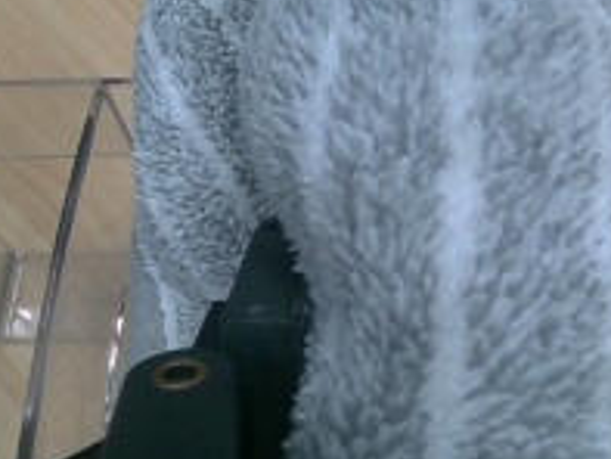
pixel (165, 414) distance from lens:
7 cm
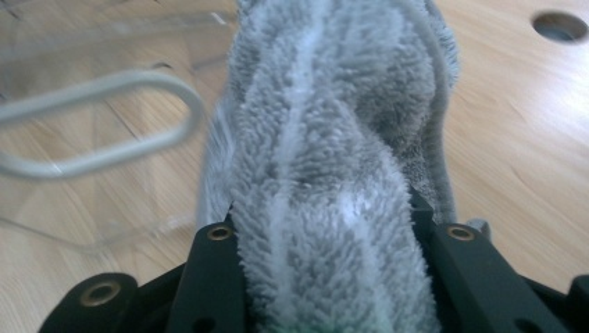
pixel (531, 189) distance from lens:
21 cm
